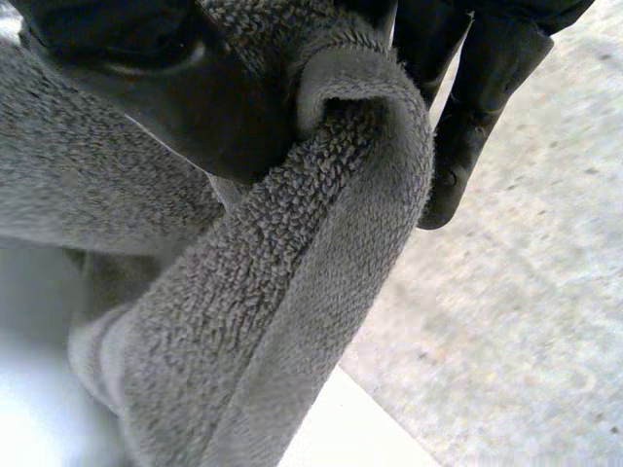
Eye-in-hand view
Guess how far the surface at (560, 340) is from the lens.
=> The surface at (560, 340) sits about 511 mm away.
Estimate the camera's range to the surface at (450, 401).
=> About 557 mm from the camera.
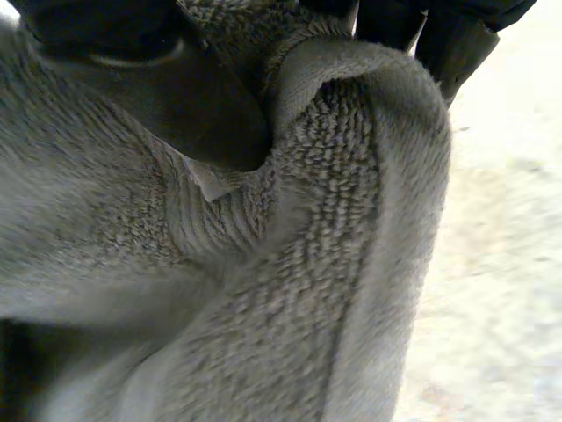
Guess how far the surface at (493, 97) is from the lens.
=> The surface at (493, 97) sits about 594 mm away.
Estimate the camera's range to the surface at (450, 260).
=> About 592 mm from the camera.
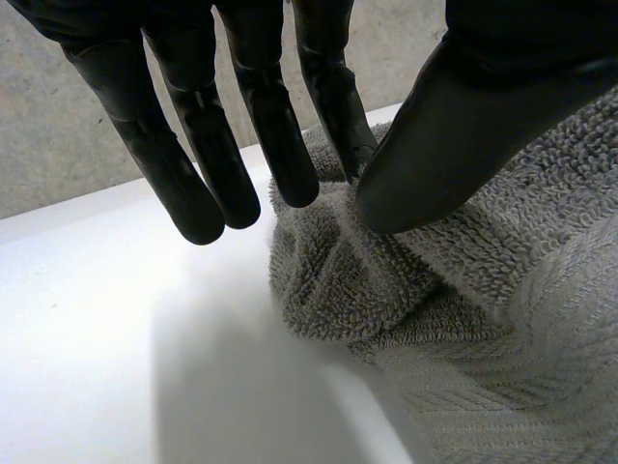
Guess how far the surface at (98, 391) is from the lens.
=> The surface at (98, 391) sits about 180 mm away.
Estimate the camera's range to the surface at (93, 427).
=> About 160 mm from the camera.
